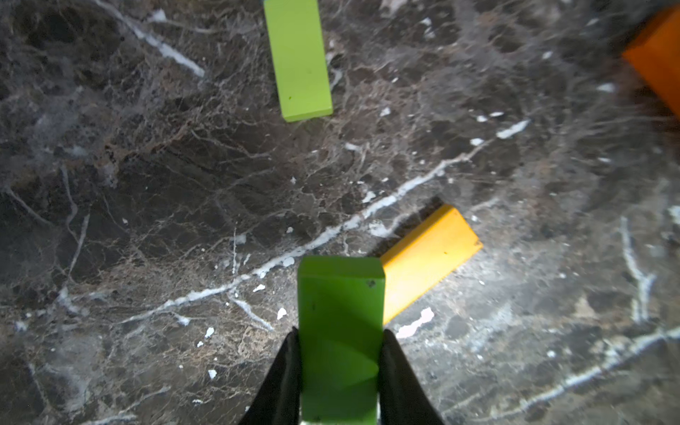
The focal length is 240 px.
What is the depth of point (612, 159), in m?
0.15
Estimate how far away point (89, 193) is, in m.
0.16
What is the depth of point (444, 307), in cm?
16.3
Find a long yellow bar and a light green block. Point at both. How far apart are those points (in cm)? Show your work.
Long yellow bar: at (442, 242), depth ≈ 14.3 cm
Light green block: at (294, 21), depth ≈ 13.2 cm
Difference in the image plane ≈ 14.6 cm
Depth difference = 14.3 - 13.2 = 1.1 cm
Straight-line distance = √(difference in the image plane² + depth difference²) = √(14.6² + 1.1²) = 14.6 cm
